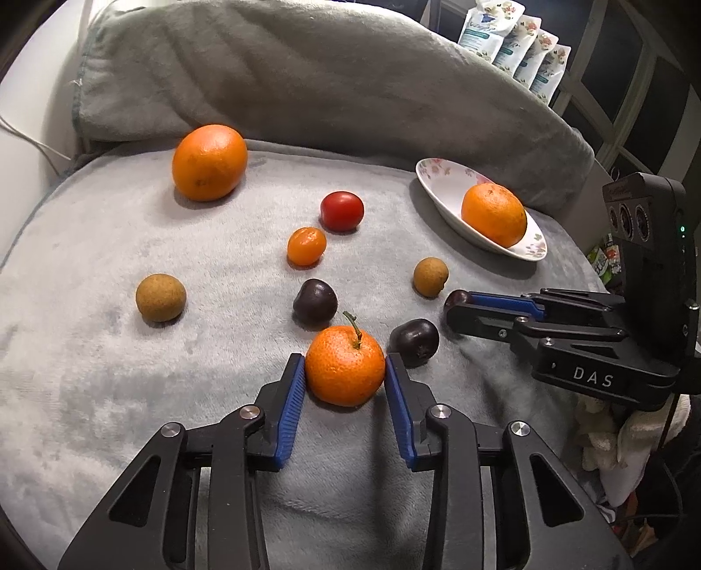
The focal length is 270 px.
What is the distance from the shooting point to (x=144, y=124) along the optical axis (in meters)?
0.194

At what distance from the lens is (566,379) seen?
8.0 cm

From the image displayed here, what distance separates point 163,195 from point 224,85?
5.43 inches

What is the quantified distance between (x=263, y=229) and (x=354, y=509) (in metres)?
0.181

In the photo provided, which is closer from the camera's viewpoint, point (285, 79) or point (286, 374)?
point (286, 374)

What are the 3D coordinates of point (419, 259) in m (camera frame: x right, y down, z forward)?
(0.060, -0.026, 0.209)

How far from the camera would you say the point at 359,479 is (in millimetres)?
97

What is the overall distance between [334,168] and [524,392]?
274 mm

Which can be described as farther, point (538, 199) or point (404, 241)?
point (538, 199)

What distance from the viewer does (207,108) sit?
0.218 m

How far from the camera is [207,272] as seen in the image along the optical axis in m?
0.150

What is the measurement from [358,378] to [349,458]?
39mm

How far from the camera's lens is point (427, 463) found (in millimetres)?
65

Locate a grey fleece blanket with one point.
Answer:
(110, 386)

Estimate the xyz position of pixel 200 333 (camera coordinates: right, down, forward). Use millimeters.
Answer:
(-76, 22, 125)

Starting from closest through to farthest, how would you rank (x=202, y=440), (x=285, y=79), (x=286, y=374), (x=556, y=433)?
(x=202, y=440) → (x=286, y=374) → (x=556, y=433) → (x=285, y=79)

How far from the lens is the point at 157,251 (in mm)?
148

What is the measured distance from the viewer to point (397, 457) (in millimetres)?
108
